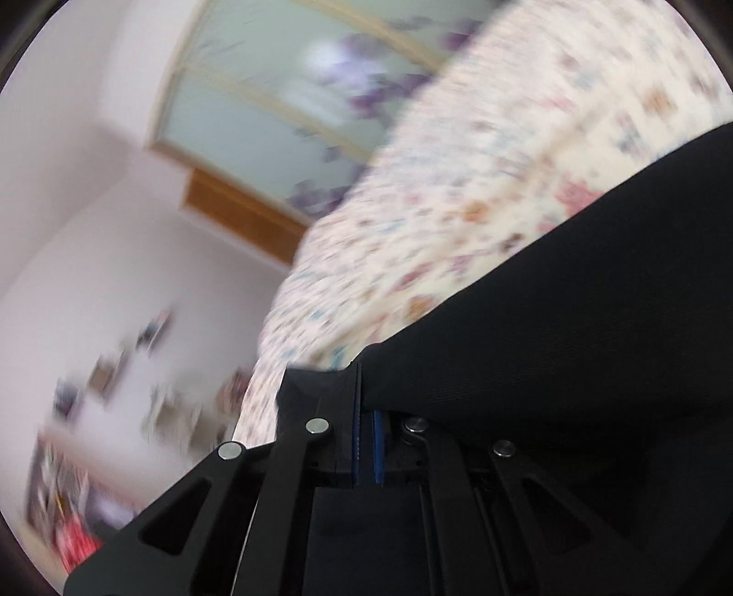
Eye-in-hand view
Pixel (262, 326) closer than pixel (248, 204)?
No.

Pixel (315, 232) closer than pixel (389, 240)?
No.

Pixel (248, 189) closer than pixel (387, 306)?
No.

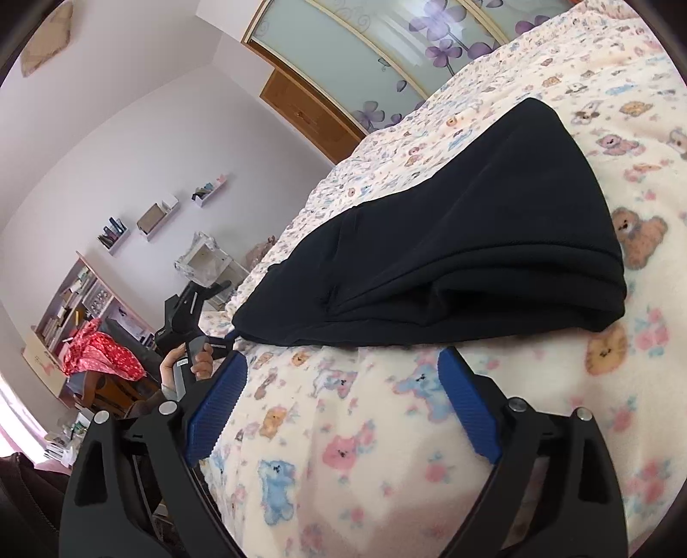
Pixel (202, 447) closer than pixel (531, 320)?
Yes.

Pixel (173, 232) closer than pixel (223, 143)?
Yes.

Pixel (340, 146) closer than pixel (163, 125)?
No.

